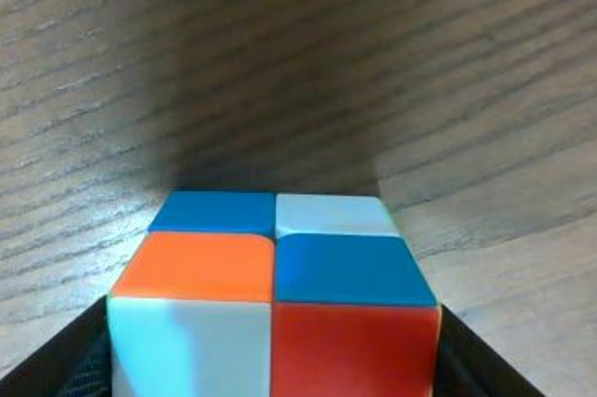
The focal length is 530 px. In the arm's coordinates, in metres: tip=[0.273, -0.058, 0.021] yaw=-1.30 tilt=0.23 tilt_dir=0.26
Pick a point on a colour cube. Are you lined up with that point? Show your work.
Colour cube: pixel (276, 310)
Going straight down, the gripper lands at: (268, 341)
Error right in the picture: about 0.001 m
Error up in the picture: about 0.016 m
Picture right, in the arm's axes = (cos(yaw), sin(yaw)) = (cos(-1.30), sin(-1.30)) = (0.267, -0.964)
Picture up, in the arm's axes = (-sin(yaw), cos(yaw)) = (0.964, 0.267)
Move = error right * picture right + error up * picture up = 0.001 * (0.267, -0.964) + 0.016 * (0.964, 0.267) = (0.016, 0.003) m
New position = tip + move = (0.273, -0.058) + (0.016, 0.003) = (0.289, -0.055) m
Distance to move = sqrt(0.016^2 + 0.003^2) = 0.016 m
Lined up (within 0.02 m)? 0.016 < 0.02, so yes
